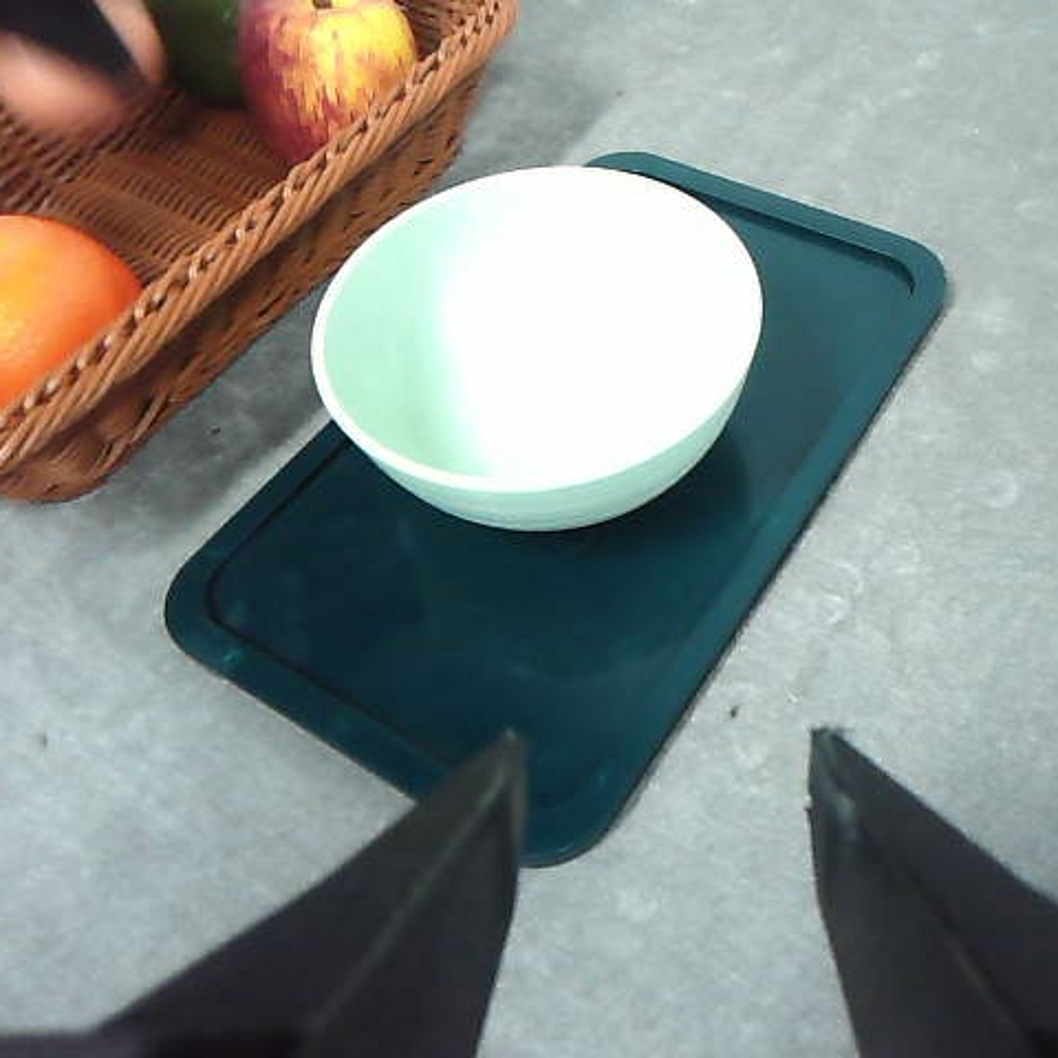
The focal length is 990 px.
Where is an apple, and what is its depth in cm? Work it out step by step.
Position in the image: (318, 56)
Endpoints: (243, 81), (402, 81)
Apparent size = 402 − 243 = 159 px
Real size ≈ 5.8 cm
Distance = focal length × real size ÷ apparent size = 990 × 5.8 ÷ 159 = 36.1 cm
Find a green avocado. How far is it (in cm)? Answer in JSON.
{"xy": [195, 54], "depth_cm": 41.8}
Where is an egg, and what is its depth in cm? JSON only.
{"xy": [67, 100], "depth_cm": 35.2}
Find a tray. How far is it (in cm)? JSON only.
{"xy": [406, 629], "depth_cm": 30.7}
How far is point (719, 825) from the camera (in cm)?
27.1
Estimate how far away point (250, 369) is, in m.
0.38
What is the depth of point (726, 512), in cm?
32.4
